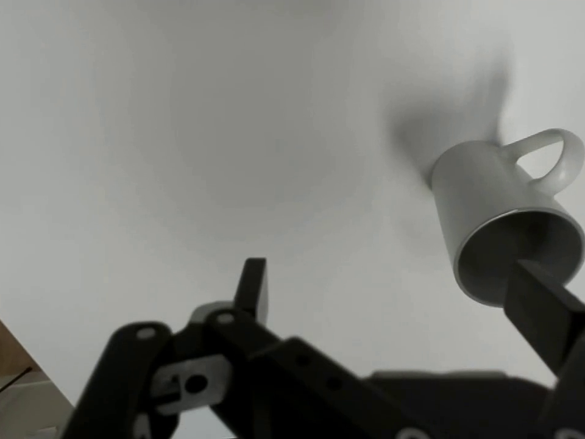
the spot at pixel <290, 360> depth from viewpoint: 0.092 m
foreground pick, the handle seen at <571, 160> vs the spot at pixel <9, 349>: the handle seen at <571, 160>
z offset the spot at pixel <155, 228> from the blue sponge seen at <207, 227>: not found
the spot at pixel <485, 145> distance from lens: 0.365 m
